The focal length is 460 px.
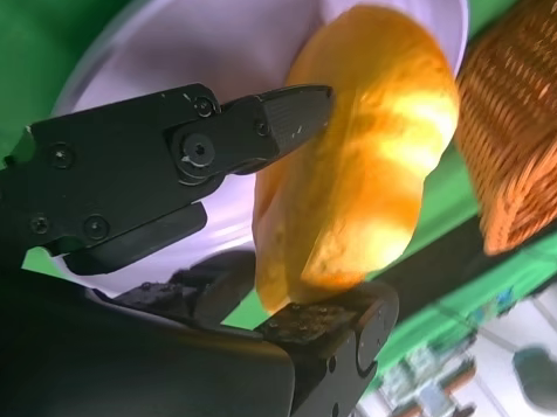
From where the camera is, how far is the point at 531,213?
34.9 centimetres

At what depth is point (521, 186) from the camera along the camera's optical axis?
8.26 inches

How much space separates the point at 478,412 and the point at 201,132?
205.4cm

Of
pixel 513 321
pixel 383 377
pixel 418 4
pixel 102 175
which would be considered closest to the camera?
pixel 102 175

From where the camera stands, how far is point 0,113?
0.138 metres

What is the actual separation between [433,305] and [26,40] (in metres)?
0.779

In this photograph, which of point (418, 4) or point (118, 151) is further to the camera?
point (418, 4)

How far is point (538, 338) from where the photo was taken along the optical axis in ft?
5.560

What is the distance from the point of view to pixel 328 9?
175mm

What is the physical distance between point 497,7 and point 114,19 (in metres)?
0.199

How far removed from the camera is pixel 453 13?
7.36 inches

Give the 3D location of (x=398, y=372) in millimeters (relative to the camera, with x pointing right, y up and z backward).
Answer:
(227, -310, -835)

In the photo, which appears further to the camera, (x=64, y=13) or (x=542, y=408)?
(x=542, y=408)

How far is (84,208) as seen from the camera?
0.239ft

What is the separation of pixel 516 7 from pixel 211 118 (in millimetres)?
231

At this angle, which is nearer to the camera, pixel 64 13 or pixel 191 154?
pixel 191 154

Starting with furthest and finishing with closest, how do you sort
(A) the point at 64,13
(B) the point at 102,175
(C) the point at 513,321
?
(C) the point at 513,321, (A) the point at 64,13, (B) the point at 102,175

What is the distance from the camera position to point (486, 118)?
24.0cm

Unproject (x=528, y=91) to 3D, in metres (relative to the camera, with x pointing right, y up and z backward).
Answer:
(0.123, 0.057, -0.221)

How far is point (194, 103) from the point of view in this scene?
3.38 inches

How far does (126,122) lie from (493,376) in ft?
6.715

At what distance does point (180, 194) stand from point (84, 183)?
17mm

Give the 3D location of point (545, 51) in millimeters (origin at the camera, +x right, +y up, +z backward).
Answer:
(132, 78, -223)
